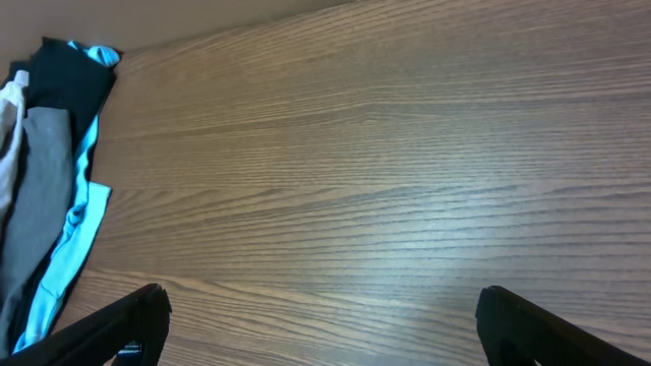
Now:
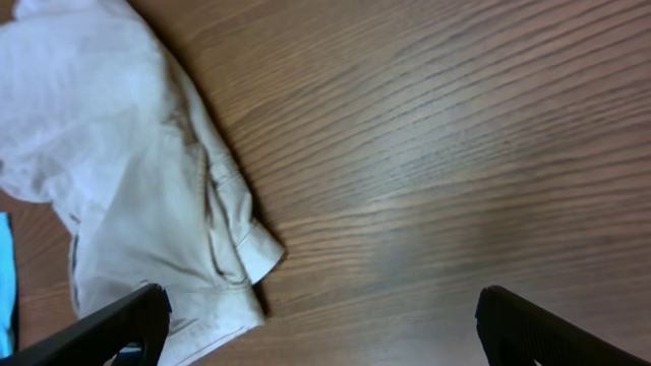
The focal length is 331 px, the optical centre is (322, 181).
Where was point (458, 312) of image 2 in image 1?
out of view
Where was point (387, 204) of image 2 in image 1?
hidden
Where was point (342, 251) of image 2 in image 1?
[450, 350]
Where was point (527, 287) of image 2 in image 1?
out of view
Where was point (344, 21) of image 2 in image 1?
[512, 146]
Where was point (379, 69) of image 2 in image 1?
[536, 197]
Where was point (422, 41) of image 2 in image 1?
[585, 188]
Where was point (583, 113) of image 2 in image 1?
out of view
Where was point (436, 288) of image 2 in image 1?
out of view
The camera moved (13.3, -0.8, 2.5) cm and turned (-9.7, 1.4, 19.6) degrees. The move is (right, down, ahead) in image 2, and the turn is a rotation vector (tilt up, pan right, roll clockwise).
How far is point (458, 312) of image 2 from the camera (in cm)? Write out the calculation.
Same point in image 1: out of view, so can't triangulate
Estimated depth ≈ 27.6 cm
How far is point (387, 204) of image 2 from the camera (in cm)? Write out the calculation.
Same point in image 1: hidden, so can't triangulate
Estimated depth ≈ 29.3 cm
